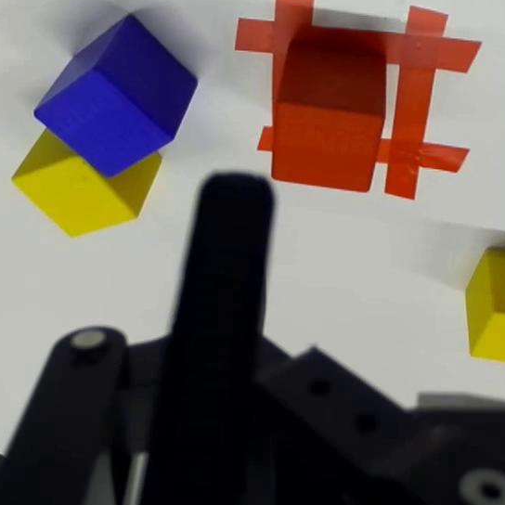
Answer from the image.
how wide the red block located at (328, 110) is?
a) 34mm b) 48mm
b)
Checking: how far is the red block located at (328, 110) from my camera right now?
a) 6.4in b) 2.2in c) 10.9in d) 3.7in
c)
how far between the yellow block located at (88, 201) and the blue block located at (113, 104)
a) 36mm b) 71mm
b)
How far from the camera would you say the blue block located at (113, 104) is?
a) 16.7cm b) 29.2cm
b)
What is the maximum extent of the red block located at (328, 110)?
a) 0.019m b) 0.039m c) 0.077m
c)
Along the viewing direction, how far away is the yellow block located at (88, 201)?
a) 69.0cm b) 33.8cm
b)
